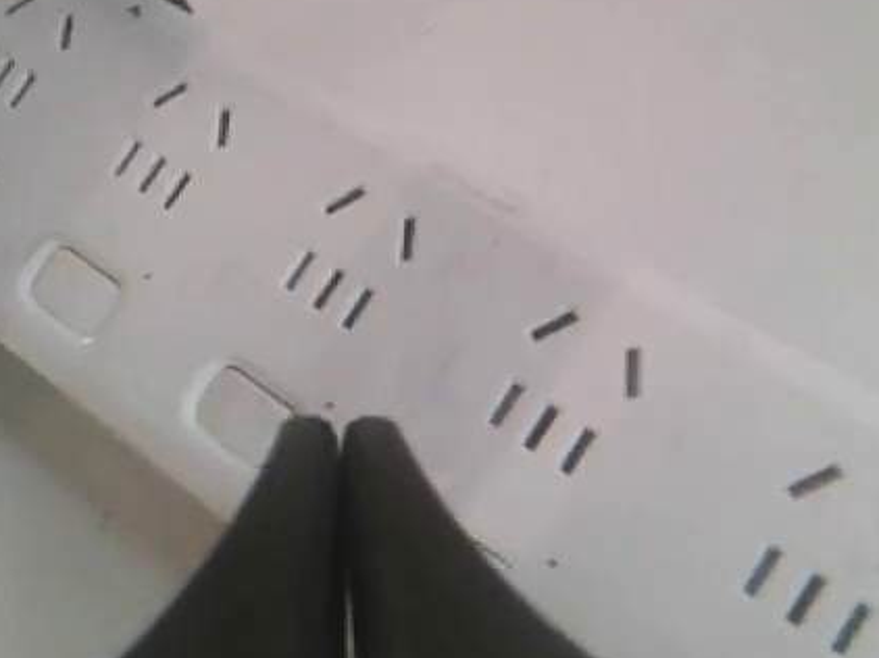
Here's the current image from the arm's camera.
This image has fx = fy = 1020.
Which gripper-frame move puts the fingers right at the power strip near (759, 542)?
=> Move the gripper 2.3 inches to the right, 0.4 inches down and 0.4 inches forward.
